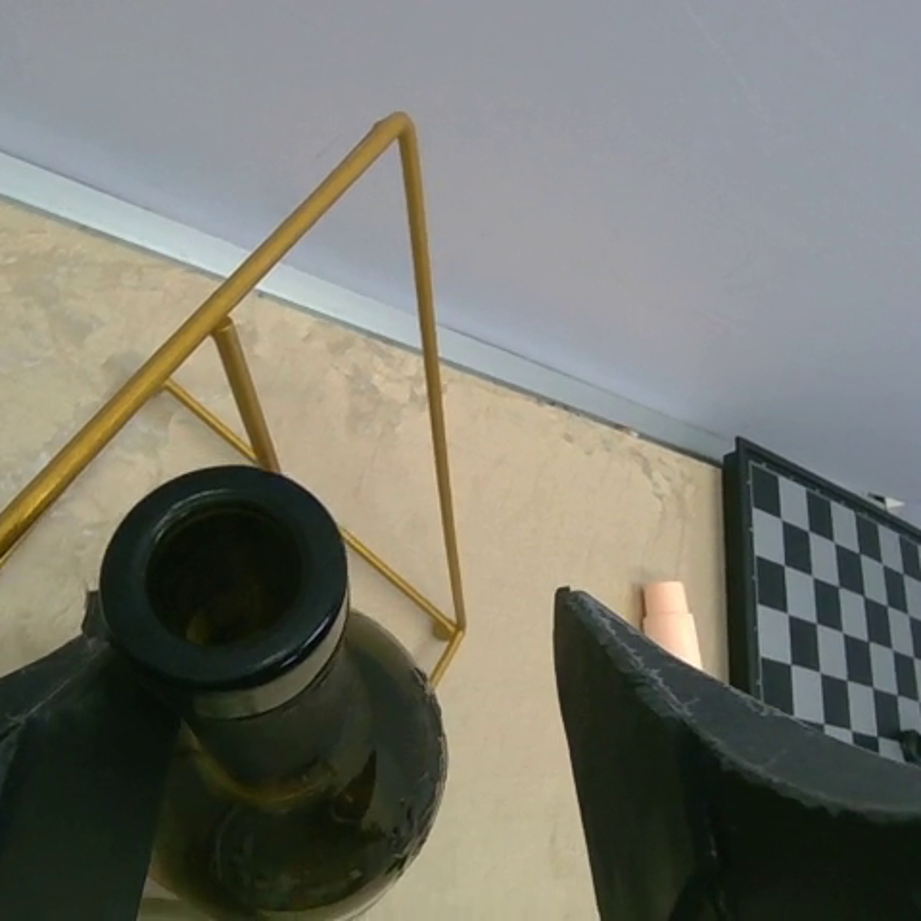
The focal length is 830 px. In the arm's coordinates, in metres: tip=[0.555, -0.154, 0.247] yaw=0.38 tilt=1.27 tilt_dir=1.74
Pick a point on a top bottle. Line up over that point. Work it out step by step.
Top bottle: at (309, 768)
Spot straight below the gripper: (68, 697)
Gap right in the image ≈ -0.012 m, after correcting for the viewing angle (in raw pixels, the point is right of the landing spot)
Gap up in the image ≈ -0.028 m
Image right, in the arm's axes = (cos(yaw), sin(yaw)) = (cos(0.38), sin(0.38)) = (0.929, 0.371)
Image up, in the arm's axes = (-sin(yaw), cos(yaw)) = (-0.371, 0.929)
Move = gap right · image right + gap up · image up = -0.012 · (0.929, 0.371) + (-0.028) · (-0.371, 0.929) = (-0.001, -0.030) m
New position = tip + move = (0.555, -0.154) + (-0.001, -0.030) = (0.554, -0.184) m
Distance to move = √((-0.001)² + (-0.030)²) = 0.030 m
Lined up before the move (within 0.02 m)? 0.030 ≥ 0.02, so no
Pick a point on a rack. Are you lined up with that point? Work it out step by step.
Rack: at (164, 371)
Spot straight below the gripper: (68, 697)
Gap right in the image ≈ -0.035 m, after correcting for the viewing angle (in raw pixels, the point is right of the landing spot)
Gap up in the image ≈ 0.045 m
Image right, in the arm's axes = (cos(yaw), sin(yaw)) = (cos(0.38), sin(0.38)) = (0.929, 0.371)
Image up, in the arm's axes = (-sin(yaw), cos(yaw)) = (-0.371, 0.929)
Move = gap right · image right + gap up · image up = -0.035 · (0.929, 0.371) + 0.045 · (-0.371, 0.929) = (-0.049, 0.029) m
New position = tip + move = (0.555, -0.154) + (-0.049, 0.029) = (0.506, -0.125) m
Distance to move = √((-0.049)² + 0.029²) = 0.057 m
Lined up (within 0.02 m)? 0.057 ≥ 0.02, so no
